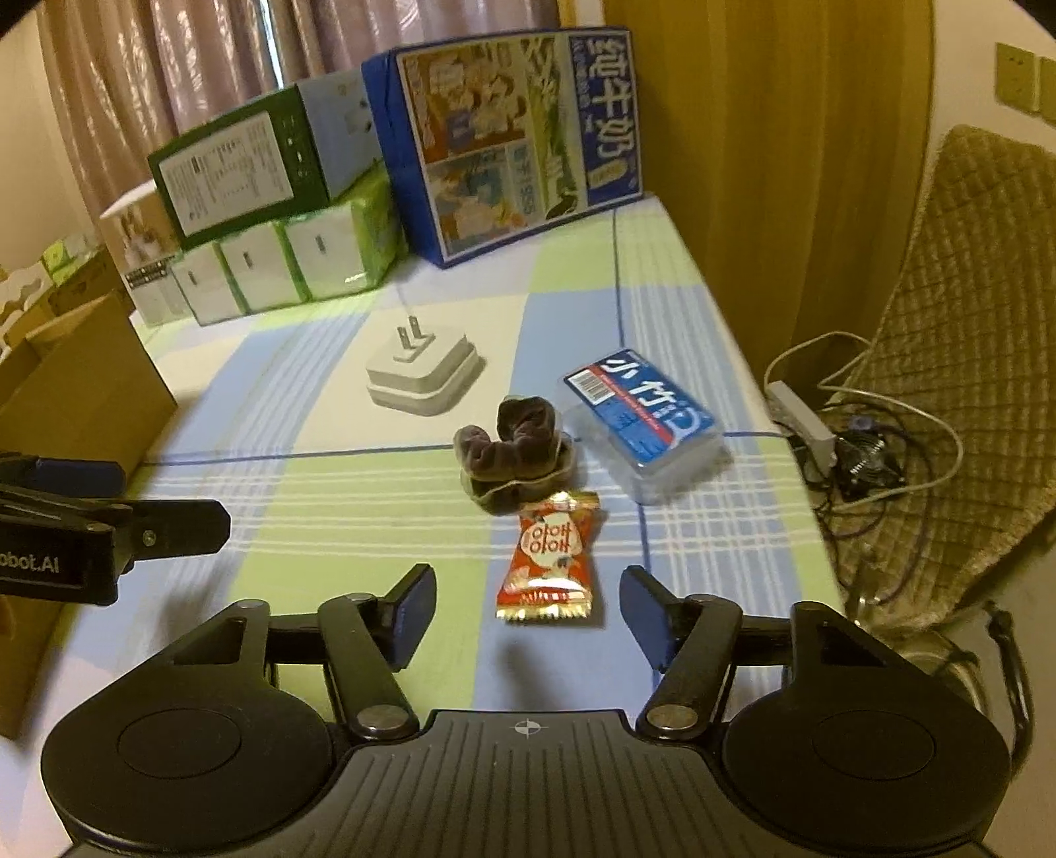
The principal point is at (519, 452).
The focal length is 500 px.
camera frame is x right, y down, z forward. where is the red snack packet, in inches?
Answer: (0.4, 2.1, 8.1)
